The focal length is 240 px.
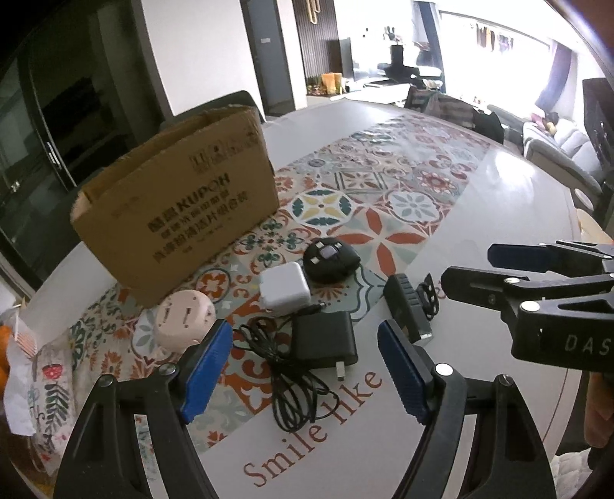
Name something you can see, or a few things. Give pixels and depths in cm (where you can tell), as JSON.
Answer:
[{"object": "patterned runner", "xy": [403, 200], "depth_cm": 31.7}, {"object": "black power adapter", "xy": [326, 342], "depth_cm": 17.7}, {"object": "pink round socket", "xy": [184, 319], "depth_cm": 19.8}, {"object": "open cardboard box", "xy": [177, 215], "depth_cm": 21.6}, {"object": "patterned cloth", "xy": [50, 395]}, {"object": "white charger cube", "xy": [286, 288], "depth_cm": 21.4}]

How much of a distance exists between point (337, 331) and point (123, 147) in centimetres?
186.4

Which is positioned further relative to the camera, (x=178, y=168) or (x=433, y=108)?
(x=433, y=108)

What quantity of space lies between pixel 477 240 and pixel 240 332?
312mm

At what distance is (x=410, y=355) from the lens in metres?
0.08

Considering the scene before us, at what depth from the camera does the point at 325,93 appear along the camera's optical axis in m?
2.16

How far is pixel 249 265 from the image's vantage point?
10.81 inches

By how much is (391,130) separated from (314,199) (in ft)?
1.14

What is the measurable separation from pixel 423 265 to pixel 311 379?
0.17 m

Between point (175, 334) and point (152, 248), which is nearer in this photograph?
point (175, 334)

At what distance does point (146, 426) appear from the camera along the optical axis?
0.514 ft

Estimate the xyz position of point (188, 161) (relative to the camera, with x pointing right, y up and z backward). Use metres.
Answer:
(-0.112, 0.097, -0.195)

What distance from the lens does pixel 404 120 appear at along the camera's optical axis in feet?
1.80

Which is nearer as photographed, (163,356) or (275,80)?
(163,356)

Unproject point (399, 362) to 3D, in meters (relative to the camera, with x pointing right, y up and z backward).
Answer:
(0.040, -0.043, -0.087)

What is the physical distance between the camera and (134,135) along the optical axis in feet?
3.47

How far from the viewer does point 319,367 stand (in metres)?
0.18

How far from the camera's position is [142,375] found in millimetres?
194
